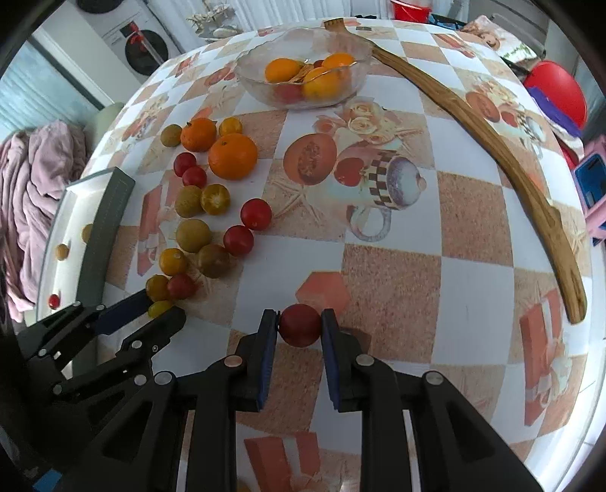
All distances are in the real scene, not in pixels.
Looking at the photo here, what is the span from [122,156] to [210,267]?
11.40 inches

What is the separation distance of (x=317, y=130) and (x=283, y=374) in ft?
0.608

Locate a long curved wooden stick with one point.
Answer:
(492, 139)

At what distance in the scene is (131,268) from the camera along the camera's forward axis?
183mm

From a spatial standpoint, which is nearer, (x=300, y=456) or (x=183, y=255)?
(x=300, y=456)

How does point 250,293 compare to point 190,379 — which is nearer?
point 190,379

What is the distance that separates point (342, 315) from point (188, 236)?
0.377 feet

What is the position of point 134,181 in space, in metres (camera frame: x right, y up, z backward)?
(-0.193, 0.092, -0.217)

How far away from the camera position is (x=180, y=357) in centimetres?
14.8

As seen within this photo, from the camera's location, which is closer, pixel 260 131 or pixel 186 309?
pixel 186 309

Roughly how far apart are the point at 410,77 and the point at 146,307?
12.90 inches

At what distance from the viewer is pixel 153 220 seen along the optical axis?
0.628ft

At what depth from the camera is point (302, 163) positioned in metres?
0.167

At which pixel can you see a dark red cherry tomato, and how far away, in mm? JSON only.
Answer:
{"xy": [300, 325], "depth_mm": 113}

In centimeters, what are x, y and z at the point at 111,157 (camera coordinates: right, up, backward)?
(-31.3, 17.1, -27.0)

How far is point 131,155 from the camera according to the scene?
0.808 ft

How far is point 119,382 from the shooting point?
83mm

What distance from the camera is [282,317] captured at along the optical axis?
117mm

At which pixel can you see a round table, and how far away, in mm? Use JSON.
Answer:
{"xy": [473, 265], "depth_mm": 119}

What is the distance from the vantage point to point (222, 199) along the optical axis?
159mm
